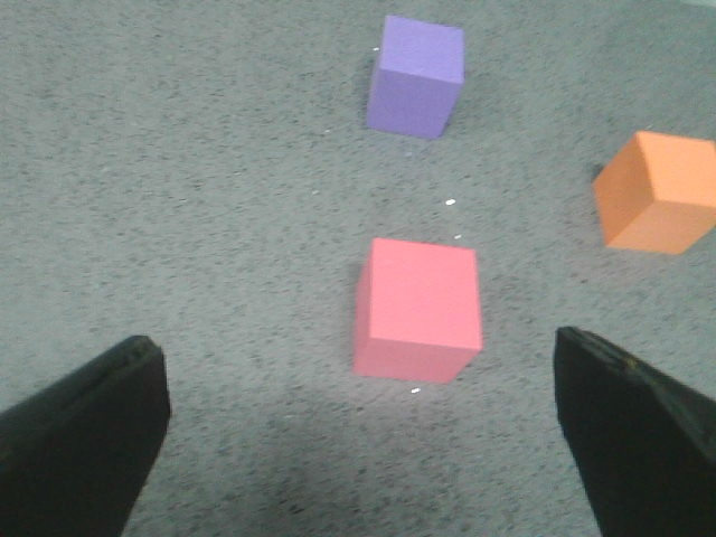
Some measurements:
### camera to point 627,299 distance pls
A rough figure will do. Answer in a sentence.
From where the picture was taken, point 627,299 is about 39 cm away.

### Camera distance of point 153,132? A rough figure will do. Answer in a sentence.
Relative to the camera, point 153,132 sits at a depth of 40 cm.

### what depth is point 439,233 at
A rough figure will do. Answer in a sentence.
Relative to the camera, point 439,233 sits at a depth of 39 cm.

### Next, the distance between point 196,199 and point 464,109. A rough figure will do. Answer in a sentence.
The real-world distance between point 196,199 and point 464,109 is approximately 24 cm.

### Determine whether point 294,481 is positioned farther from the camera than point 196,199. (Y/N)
N.

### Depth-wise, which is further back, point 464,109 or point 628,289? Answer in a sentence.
Of point 464,109 and point 628,289, the one farther from the camera is point 464,109.

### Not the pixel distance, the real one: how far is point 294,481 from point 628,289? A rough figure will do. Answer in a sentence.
The distance from point 294,481 to point 628,289 is 27 cm.

